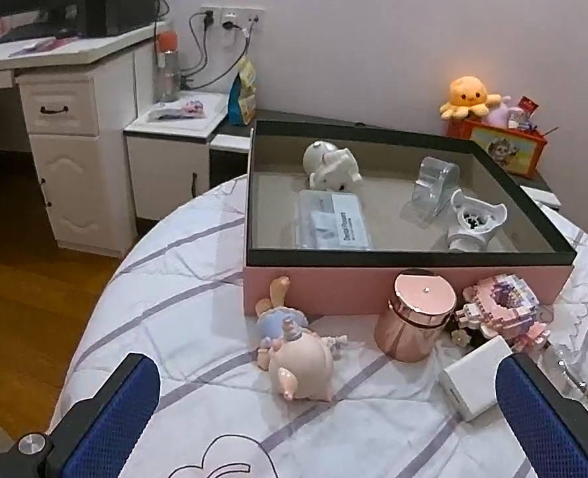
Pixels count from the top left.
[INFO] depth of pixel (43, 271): 4.2 feet
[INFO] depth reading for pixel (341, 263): 0.9 feet
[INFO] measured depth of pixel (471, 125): 4.0 feet
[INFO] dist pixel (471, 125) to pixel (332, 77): 1.7 feet
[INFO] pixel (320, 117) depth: 4.9 feet
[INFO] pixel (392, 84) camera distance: 4.6 feet
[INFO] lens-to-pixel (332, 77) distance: 4.6 feet
